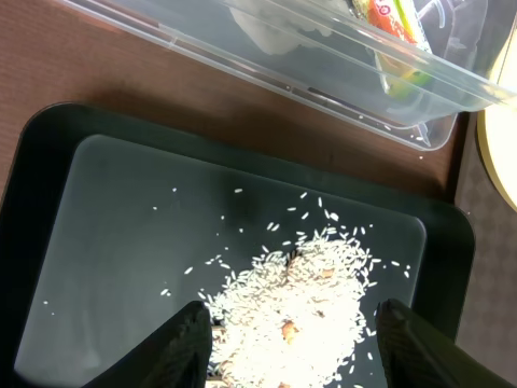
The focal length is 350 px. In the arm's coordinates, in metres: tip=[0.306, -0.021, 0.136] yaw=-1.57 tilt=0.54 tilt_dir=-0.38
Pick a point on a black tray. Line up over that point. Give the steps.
Black tray: pixel (83, 233)
Where the gripper would land: (242, 253)
Offset right in the picture ≈ -0.098 m
Offset up in the picture ≈ 0.013 m
Picture right, in the arm's axes = (cos(yaw), sin(yaw)) = (cos(-1.57), sin(-1.57)) = (0.001, -1.000)
Picture up, in the arm's axes = (-sin(yaw), cos(yaw)) = (1.000, 0.001)
Move = offset right × picture right + offset up × picture up = -0.098 × (0.001, -1.000) + 0.013 × (1.000, 0.001) = (0.013, 0.098) m
New position = tip + move = (0.306, -0.021) + (0.013, 0.098) = (0.319, 0.077) m
Length of the move = √(0.013² + 0.098²) = 0.099 m
Lined up before the move (within 0.02 m)? 0.099 ≥ 0.02, so no
